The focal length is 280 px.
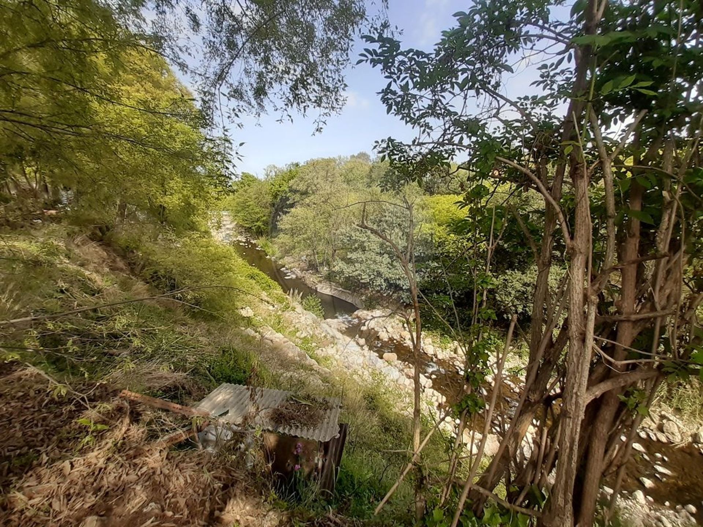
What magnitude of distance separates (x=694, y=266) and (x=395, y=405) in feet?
17.0

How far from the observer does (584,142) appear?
91 cm

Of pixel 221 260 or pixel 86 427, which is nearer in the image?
pixel 86 427

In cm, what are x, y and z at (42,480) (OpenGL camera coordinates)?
(-153, -108, -137)

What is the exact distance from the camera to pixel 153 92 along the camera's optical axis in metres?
5.14

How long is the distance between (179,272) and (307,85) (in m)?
4.10

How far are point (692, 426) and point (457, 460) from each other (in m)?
6.25

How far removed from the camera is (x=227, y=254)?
5887mm

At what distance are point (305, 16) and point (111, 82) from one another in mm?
1782

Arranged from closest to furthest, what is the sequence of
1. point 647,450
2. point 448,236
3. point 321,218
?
1. point 647,450
2. point 448,236
3. point 321,218

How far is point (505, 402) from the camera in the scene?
236 cm

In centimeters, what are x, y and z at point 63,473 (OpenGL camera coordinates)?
(-148, -108, -142)

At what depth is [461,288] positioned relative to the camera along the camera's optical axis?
177 cm

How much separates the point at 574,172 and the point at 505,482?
121 centimetres

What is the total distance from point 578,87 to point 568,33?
359 mm

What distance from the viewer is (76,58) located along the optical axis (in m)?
1.89

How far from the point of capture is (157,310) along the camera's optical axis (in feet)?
12.4

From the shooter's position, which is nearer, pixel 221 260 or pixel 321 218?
pixel 221 260

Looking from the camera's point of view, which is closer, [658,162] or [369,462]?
[658,162]

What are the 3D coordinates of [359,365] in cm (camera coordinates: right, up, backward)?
(19, -259, -699)

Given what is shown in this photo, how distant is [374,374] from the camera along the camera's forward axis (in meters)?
6.13

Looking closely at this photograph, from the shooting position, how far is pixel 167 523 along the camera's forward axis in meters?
1.30

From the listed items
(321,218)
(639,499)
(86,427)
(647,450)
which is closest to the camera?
(86,427)
